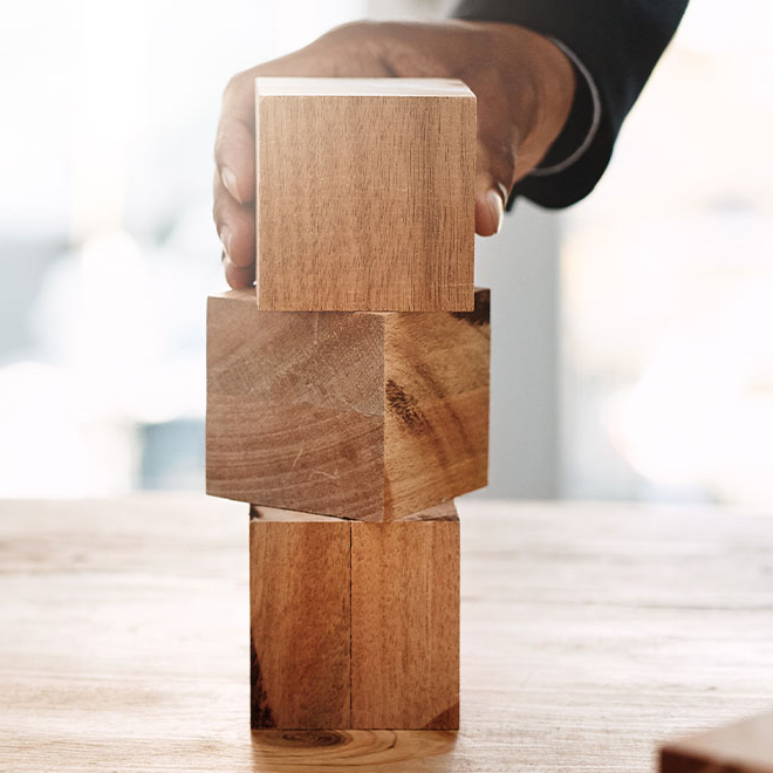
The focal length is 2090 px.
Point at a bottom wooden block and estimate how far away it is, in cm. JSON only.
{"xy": [354, 621], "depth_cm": 66.3}
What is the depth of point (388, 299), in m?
0.624
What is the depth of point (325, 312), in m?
0.632
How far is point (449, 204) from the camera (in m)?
0.621
